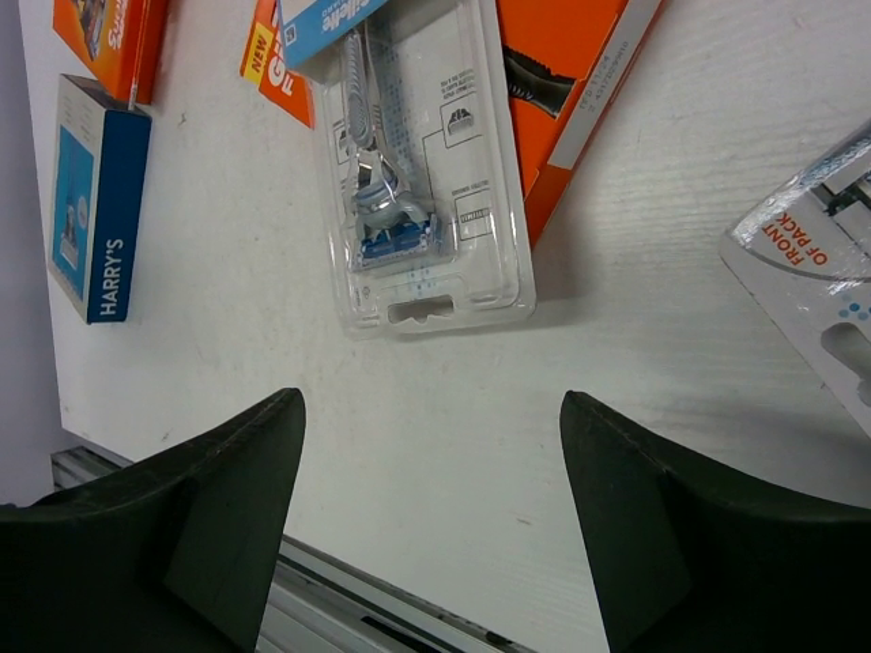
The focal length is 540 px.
[request] If the image were flipped top to bottom before planning, on which side, left or right, would the orange pack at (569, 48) appear?
[reply] Right
[request] After a horizontal flip of this photo, the orange pack would be on which side of the gripper: right or left?
[reply] Left
